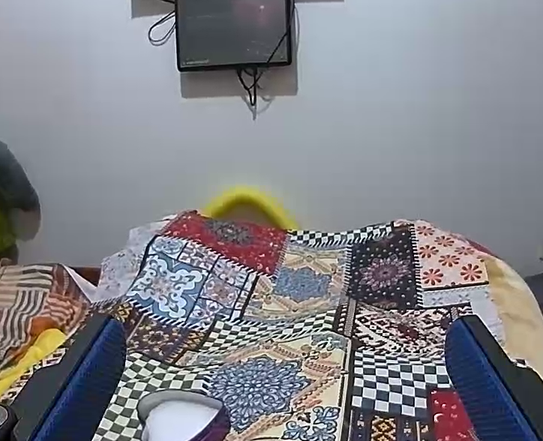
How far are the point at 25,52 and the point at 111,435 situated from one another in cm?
168.6

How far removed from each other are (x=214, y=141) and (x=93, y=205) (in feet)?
1.88

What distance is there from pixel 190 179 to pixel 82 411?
165.1 cm

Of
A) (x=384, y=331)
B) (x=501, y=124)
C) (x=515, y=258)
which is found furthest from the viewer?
(x=515, y=258)

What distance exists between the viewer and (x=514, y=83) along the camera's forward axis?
1.46 metres

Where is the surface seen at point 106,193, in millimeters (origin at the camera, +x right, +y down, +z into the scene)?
(-651, -101, 1756)

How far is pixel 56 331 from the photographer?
759 mm

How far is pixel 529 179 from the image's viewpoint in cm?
156.3

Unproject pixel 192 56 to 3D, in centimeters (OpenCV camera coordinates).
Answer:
(-27.0, -55.3, 149.2)

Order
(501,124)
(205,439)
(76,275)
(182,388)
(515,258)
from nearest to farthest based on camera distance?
(205,439) → (182,388) → (76,275) → (501,124) → (515,258)

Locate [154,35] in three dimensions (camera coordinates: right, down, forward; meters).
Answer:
(-0.425, -0.665, 1.551)

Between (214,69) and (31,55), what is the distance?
79.6cm

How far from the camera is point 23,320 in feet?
3.40

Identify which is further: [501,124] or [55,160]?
[55,160]

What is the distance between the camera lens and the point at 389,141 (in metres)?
1.58

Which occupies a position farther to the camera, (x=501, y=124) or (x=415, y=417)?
(x=501, y=124)

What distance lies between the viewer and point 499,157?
155.1cm

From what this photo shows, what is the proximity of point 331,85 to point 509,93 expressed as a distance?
2.157ft

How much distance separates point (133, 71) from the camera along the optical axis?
160.0 cm

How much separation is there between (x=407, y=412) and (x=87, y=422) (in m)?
0.43

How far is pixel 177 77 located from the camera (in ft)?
5.22

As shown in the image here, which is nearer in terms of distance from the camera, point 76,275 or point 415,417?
point 415,417

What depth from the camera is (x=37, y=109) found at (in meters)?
1.68
